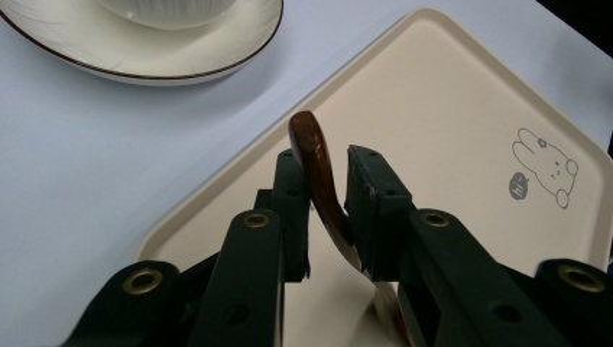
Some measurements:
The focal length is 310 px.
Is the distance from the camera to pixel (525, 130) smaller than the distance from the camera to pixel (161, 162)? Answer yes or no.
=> no
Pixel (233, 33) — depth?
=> 23.2 centimeters
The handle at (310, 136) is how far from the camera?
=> 8.2 centimeters
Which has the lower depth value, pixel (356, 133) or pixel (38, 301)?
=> pixel (38, 301)
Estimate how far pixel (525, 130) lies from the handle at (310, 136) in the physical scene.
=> 32.0 centimeters
